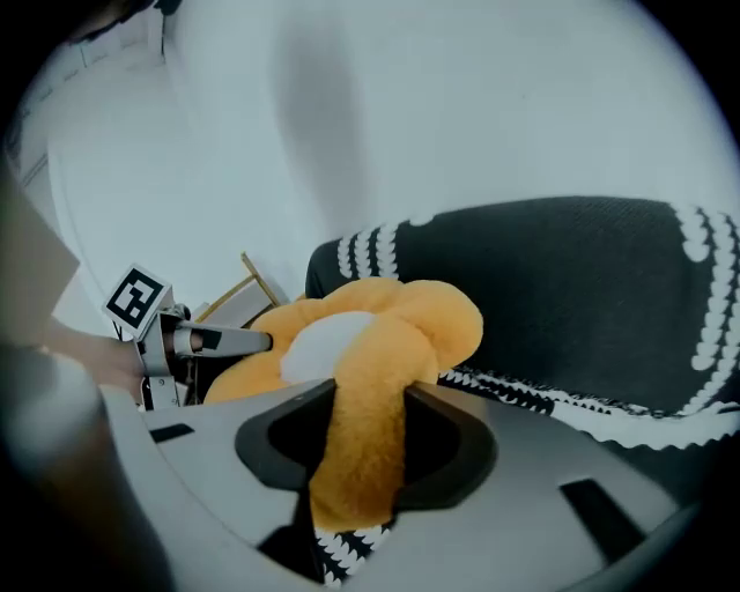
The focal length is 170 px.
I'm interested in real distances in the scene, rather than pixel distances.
[INFO] Euclidean distance the spot at column 522, row 313 to the spot at column 480, row 163: 20.8 centimetres
[INFO] distant one of the spot at column 224, row 200, the spot at column 458, row 193: the spot at column 224, row 200
[INFO] the spot at column 480, row 163 depth: 17.7 centimetres
